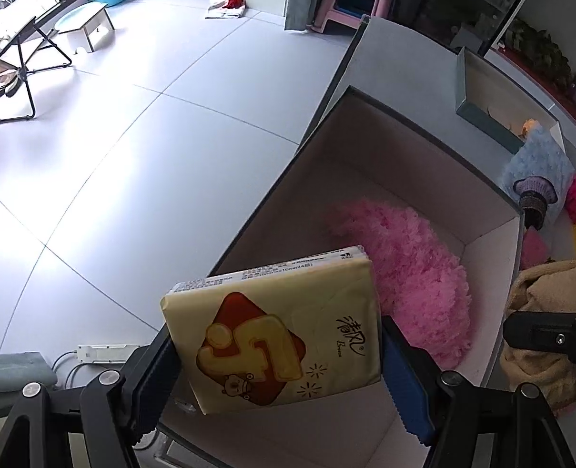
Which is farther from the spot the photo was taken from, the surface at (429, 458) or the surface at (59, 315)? Looks like the surface at (59, 315).
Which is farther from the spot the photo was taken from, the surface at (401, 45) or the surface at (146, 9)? Looks like the surface at (146, 9).
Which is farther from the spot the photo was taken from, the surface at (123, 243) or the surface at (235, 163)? Looks like the surface at (235, 163).
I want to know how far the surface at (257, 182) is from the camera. About 0.865 metres from the camera.
